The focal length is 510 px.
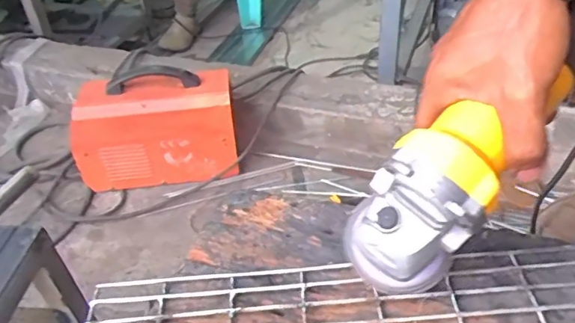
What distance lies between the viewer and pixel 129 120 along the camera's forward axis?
1014 mm

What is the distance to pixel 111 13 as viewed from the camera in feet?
7.381

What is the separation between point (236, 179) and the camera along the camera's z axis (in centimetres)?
111.6

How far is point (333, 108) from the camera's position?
44.72 inches

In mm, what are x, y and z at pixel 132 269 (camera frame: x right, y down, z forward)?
(-281, 196, 929)

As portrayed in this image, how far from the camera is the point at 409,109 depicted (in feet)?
3.579

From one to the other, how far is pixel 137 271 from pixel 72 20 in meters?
1.600

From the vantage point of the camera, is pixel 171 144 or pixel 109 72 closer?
pixel 171 144

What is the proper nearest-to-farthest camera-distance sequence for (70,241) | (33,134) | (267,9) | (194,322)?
(194,322) < (70,241) < (33,134) < (267,9)

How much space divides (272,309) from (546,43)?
0.257 m

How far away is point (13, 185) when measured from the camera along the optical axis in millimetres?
509

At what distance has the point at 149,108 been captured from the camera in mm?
1010

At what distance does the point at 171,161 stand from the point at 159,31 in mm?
1591

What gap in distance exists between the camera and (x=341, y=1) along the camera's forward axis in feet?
8.649

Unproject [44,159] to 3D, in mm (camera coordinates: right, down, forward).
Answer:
(-571, -4, 1207)

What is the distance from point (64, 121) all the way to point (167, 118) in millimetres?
473

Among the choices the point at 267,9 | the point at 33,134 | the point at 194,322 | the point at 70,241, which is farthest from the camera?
the point at 267,9

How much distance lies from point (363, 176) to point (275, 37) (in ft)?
4.640

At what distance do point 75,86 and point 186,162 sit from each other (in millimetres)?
459

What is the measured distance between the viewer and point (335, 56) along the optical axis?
211.9cm

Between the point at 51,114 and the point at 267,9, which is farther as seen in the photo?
the point at 267,9

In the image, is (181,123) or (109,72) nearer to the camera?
(181,123)

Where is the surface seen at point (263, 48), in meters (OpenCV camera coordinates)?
(-0.105, -0.491, 2.225)
